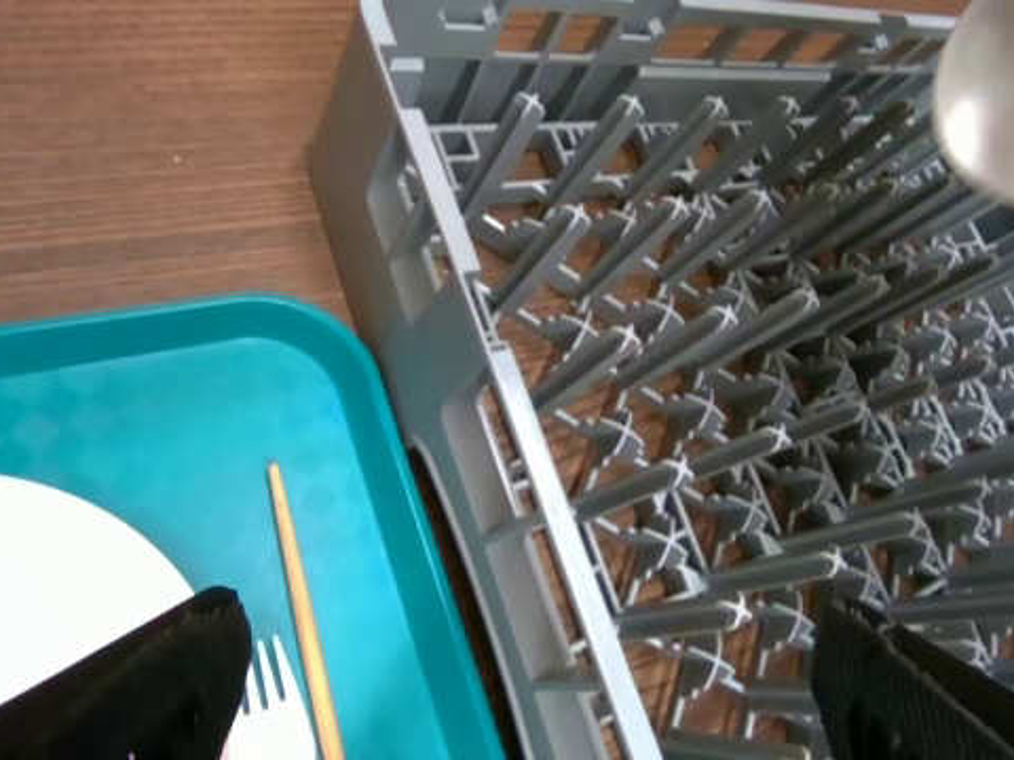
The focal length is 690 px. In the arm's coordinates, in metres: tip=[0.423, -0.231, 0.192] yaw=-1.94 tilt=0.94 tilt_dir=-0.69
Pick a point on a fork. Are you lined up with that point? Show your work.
Fork: at (271, 727)
Spot straight below the gripper: (326, 662)
Error right in the image ≈ -0.016 m
Error up in the image ≈ -0.021 m
Image right, in the arm's axes = (cos(yaw), sin(yaw)) = (cos(-1.94), sin(-1.94)) = (-0.361, -0.933)
Image up, in the arm's axes = (-sin(yaw), cos(yaw)) = (0.933, -0.361)
Move = error right * image right + error up * image up = -0.016 * (-0.361, -0.933) + (-0.021) * (0.933, -0.361) = (-0.014, 0.023) m
Goal = tip + move = (0.423, -0.231) + (-0.014, 0.023) = (0.409, -0.208) m
Length of the move = sqrt((-0.014)^2 + 0.023^2) = 0.027 m
Lined up (within 0.02 m)? 0.027 >= 0.02, so no
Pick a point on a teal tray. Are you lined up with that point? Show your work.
Teal tray: at (136, 408)
Spot straight below the gripper: (326, 662)
Error right in the image ≈ -0.082 m
Error up in the image ≈ 0.088 m
Image right, in the arm's axes = (cos(yaw), sin(yaw)) = (cos(-1.94), sin(-1.94)) = (-0.361, -0.933)
Image up, in the arm's axes = (-sin(yaw), cos(yaw)) = (0.933, -0.361)
Move = error right * image right + error up * image up = -0.082 * (-0.361, -0.933) + 0.088 * (0.933, -0.361) = (0.112, 0.045) m
Goal = tip + move = (0.423, -0.231) + (0.112, 0.045) = (0.535, -0.186) m
Length of the move = sqrt(0.112^2 + 0.045^2) = 0.121 m
Lined up (within 0.02 m)? 0.121 >= 0.02, so no
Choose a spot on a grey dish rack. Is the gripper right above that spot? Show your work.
Grey dish rack: at (774, 393)
Spot straight below the gripper: (326, 662)
Error right in the image ≈ 0.208 m
Error up in the image ≈ 0.133 m
Image right, in the arm's axes = (cos(yaw), sin(yaw)) = (cos(-1.94), sin(-1.94)) = (-0.361, -0.933)
Image up, in the arm's axes = (-sin(yaw), cos(yaw)) = (0.933, -0.361)
Move = error right * image right + error up * image up = 0.208 * (-0.361, -0.933) + 0.133 * (0.933, -0.361) = (0.049, -0.242) m
Goal = tip + move = (0.423, -0.231) + (0.049, -0.242) = (0.472, -0.473) m
Length of the move = sqrt(0.049^2 + (-0.242)^2) = 0.247 m
Lined up (within 0.02 m)? 0.247 >= 0.02, so no
